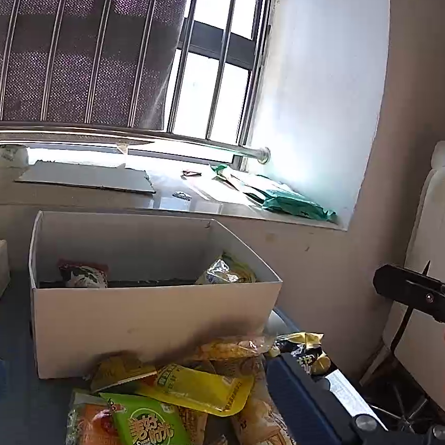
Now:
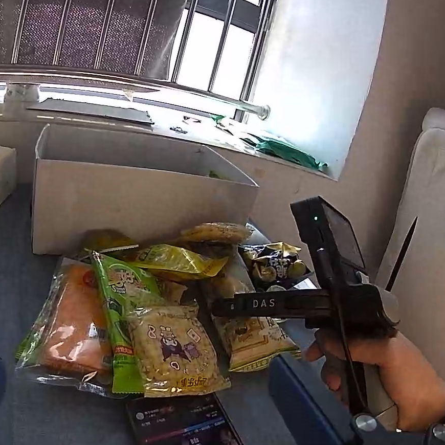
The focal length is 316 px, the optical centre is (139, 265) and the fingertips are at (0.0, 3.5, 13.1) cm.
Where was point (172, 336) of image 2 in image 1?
out of view
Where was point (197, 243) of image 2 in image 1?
[220, 362]
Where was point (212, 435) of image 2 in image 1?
out of view
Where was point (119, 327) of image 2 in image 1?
out of view
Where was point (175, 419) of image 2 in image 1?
out of view
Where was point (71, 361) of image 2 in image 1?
out of view
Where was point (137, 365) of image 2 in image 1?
out of view
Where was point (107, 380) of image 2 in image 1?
out of view
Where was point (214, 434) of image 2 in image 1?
out of view
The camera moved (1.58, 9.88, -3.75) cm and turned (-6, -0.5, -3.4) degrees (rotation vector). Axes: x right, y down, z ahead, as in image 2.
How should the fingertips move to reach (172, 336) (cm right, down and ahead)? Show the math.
Match in image 1: out of view, so can't triangulate
Depth ≈ 24.5 cm
Right of the camera = (x - centre x) × depth / focal length = (172 - 139) × 24.5 / 316 = 2.6 cm
Down from the camera = (y - centre y) × depth / focal length = (336 - 265) × 24.5 / 316 = 5.5 cm
Offset = (right, down, depth) - fingertips = (2.6, 5.5, 24.5) - (0.0, 3.5, 13.1) = (2.6, 2.0, 11.4) cm
Between the fingers? no
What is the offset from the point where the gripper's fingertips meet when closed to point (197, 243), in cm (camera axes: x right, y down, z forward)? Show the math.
Match in image 1: (220, 362)
Lens distortion: small
With the camera's turn undone = (220, 362) rotated by (6, 0.5, 3.4) degrees = (216, 332)
Parallax in y = 332 - 243 = 89 px
Pixels from centre = 332 - 265 = 67 px
Depth = (focal length × move down - pixels from centre × move ahead) / parallax = (316 × 9.88 - 67 × (-3.75)) / 89 = (3122.08 - (-251.25)) / 89 = 3373.33 / 89 = 37.9 cm
Right of the camera = (x - centre x) × depth / focal length = (197 - 139) × 37.9 / 316 = 7.0 cm
Down from the camera = (y - centre y) × depth / focal length = (243 - 265) × 37.9 / 316 = -2.6 cm
Offset = (right, down, depth) - fingertips = (7.0, -2.6, 37.9) - (0.0, 3.5, 13.1) = (7.0, -6.1, 24.8) cm
Between the fingers? no
